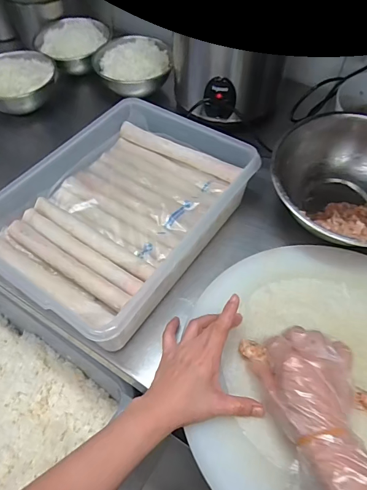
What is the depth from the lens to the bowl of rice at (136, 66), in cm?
77.9
